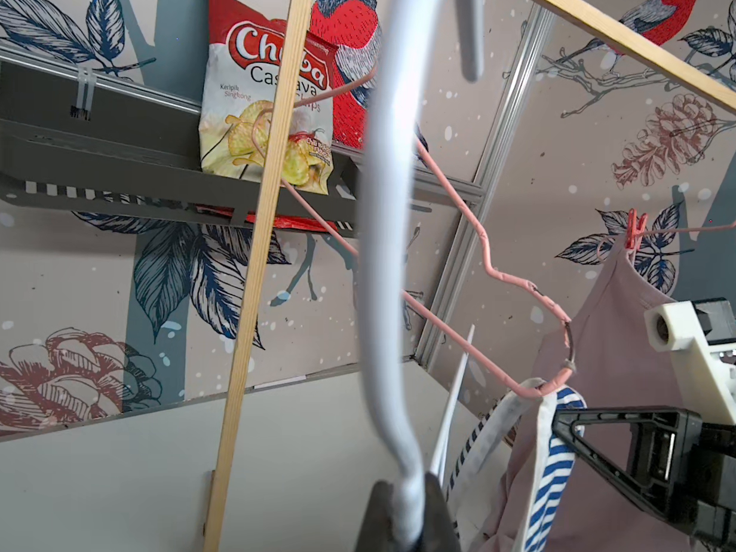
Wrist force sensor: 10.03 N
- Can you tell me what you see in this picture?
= A pink hanger and a blurry pale one are in front of floral-patterned walls, with a bag of cassava chips on a dark shelf, thin wooden strips, a hanging mauve cloth and a black gripper on the right.
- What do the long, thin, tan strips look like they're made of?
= They look like they're made of wood.
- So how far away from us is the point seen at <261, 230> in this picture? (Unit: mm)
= 294
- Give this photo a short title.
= Pink hanger in a patterned booth
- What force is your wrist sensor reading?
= My wrist force sensor reads 10.03 N.
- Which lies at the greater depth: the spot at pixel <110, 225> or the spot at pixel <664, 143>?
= spot at pixel <664, 143>
